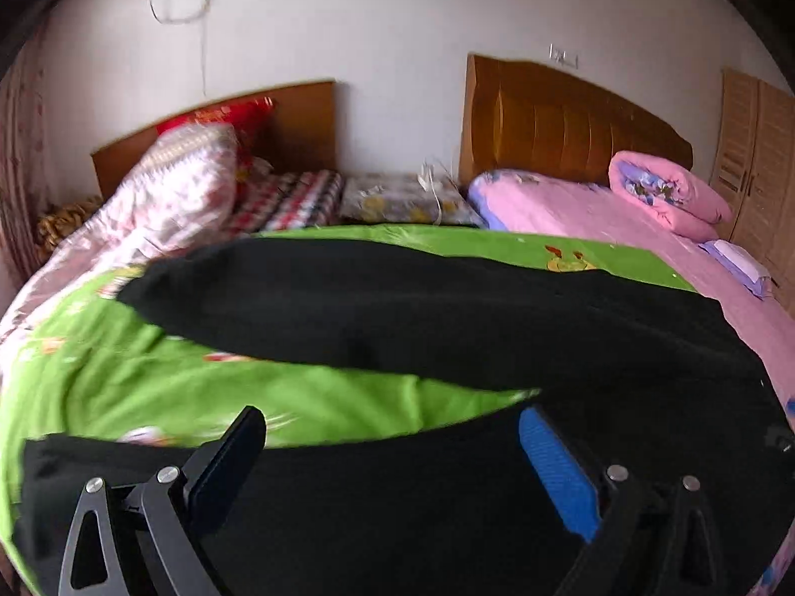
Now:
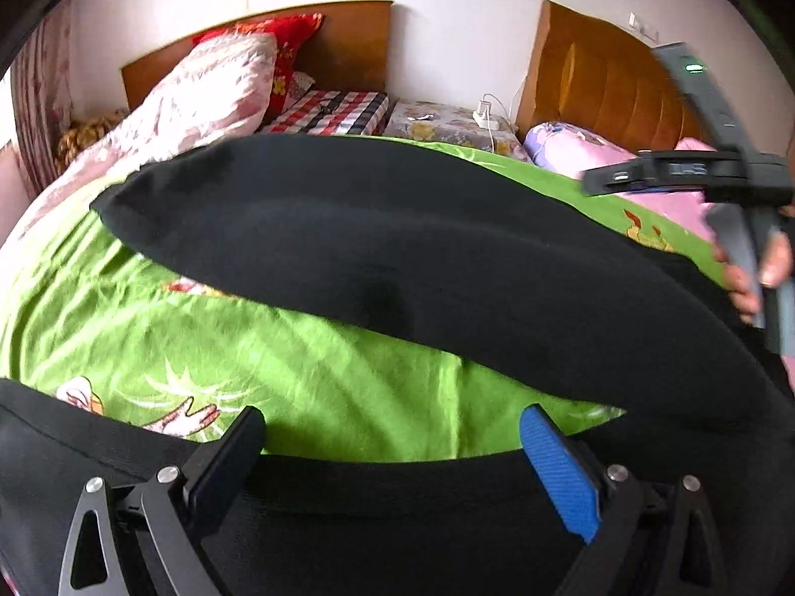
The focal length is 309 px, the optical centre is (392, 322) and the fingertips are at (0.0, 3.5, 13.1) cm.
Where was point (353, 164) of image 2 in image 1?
[325, 263]
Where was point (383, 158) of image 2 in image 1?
[347, 252]
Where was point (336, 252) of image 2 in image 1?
[322, 321]
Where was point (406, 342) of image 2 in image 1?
[378, 373]
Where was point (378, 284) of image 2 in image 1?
[355, 340]
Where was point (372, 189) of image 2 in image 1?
[342, 275]
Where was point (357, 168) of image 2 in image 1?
[328, 266]
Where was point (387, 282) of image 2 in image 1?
[360, 338]
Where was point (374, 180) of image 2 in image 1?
[343, 269]
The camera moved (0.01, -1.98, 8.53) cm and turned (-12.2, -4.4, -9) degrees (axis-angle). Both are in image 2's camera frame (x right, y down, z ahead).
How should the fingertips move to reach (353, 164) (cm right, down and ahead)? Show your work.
In image 1: (325, 263)
Lens distortion: too large to triangulate
Estimated depth: about 18.5 cm
Right of the camera: about -2.6 cm
Down from the camera: about -10.5 cm
From the fingertips = (right, down, depth) - fingertips = (-2.6, -10.5, 18.5) - (0.0, 3.5, 13.1) = (-2.6, -14.0, 5.4) cm
Between the fingers? no
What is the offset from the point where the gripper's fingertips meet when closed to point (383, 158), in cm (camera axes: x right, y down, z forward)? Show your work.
In image 1: (347, 252)
Lens distortion: too large to triangulate
Estimated depth: about 18.8 cm
Right of the camera: about -0.6 cm
Down from the camera: about -11.2 cm
From the fingertips = (right, down, depth) - fingertips = (-0.6, -11.2, 18.8) - (0.0, 3.5, 13.1) = (-0.6, -14.7, 5.7) cm
Between the fingers? no
